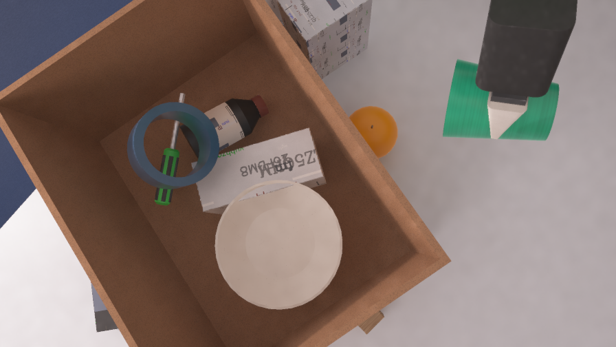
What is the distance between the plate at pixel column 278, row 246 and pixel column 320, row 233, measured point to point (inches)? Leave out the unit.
2.2
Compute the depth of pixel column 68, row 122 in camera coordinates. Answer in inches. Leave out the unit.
24.8
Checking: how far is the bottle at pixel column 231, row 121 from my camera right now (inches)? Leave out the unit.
25.8
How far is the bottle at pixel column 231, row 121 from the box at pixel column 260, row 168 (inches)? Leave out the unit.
3.5
